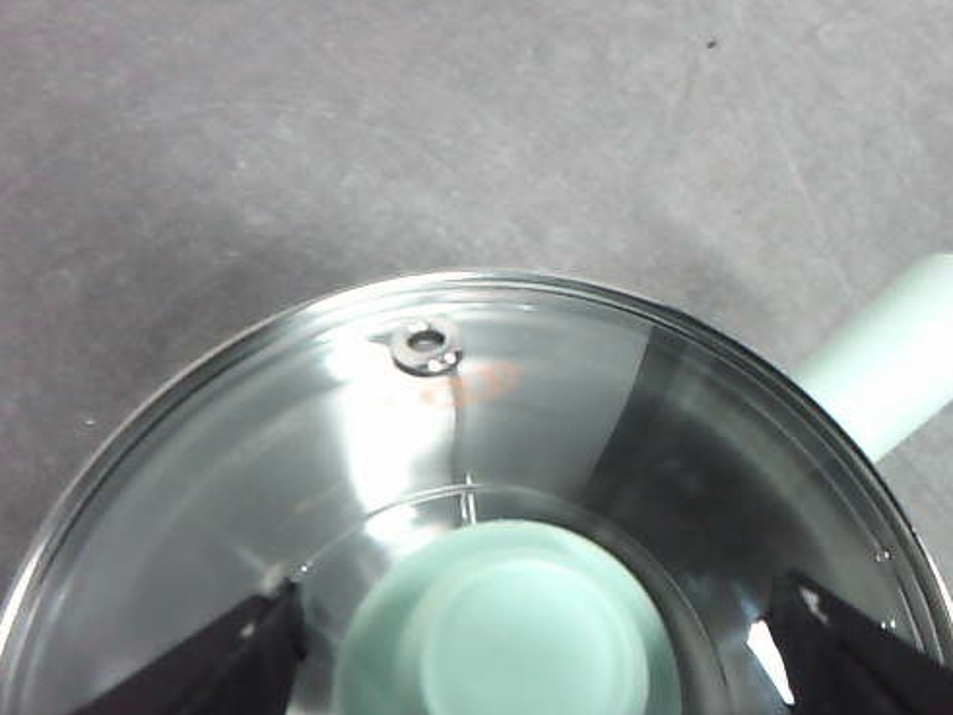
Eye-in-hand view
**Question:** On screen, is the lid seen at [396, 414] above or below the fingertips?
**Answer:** above

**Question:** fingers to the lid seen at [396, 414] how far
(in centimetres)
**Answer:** 7.1 cm

